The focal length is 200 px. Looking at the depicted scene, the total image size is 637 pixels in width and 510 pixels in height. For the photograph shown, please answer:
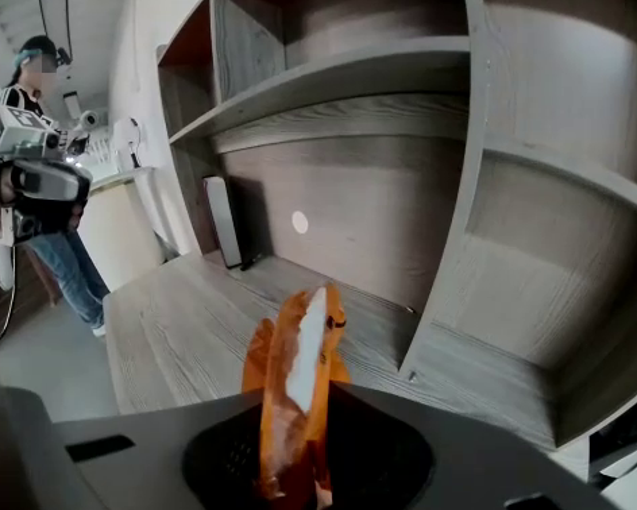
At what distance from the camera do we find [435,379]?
22.4cm

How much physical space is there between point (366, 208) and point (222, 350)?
33.1cm

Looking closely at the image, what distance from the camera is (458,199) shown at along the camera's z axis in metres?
0.13

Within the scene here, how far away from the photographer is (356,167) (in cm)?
31.3

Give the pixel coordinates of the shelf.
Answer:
[363, 81]

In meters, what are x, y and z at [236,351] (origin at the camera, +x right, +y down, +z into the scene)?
(-0.130, 0.150, 0.285)

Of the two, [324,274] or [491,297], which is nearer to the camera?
[491,297]

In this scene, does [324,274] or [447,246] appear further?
[324,274]

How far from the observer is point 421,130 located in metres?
0.22

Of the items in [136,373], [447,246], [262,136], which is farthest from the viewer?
[262,136]

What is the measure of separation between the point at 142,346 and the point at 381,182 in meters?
0.51

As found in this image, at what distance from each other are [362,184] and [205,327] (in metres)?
0.37

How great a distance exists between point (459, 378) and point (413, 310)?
142 mm

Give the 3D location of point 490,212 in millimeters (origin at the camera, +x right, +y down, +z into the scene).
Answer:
(215, -60, 213)

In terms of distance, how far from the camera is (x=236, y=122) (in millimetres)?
368

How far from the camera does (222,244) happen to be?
0.48 meters

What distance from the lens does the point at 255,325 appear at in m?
0.33

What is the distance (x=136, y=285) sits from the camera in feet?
1.54
